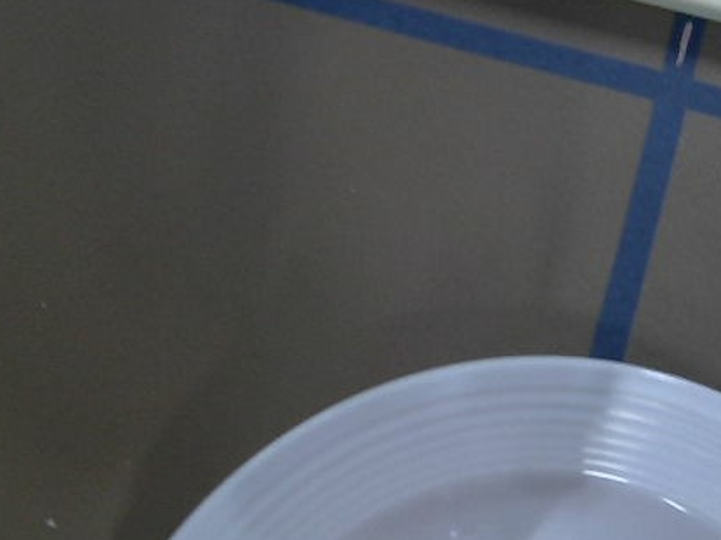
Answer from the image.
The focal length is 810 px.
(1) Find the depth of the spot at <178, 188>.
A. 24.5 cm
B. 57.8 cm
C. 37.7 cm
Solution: A
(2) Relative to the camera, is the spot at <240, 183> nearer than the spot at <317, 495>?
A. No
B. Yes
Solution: A
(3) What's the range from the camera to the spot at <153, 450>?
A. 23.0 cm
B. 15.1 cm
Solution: A
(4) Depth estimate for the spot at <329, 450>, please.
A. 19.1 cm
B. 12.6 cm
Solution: A
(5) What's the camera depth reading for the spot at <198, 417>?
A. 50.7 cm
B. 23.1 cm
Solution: B
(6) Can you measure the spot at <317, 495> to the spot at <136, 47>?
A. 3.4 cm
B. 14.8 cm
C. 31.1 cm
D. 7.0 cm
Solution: B
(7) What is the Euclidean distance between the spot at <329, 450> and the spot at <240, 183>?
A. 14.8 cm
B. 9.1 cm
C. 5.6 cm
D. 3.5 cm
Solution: B
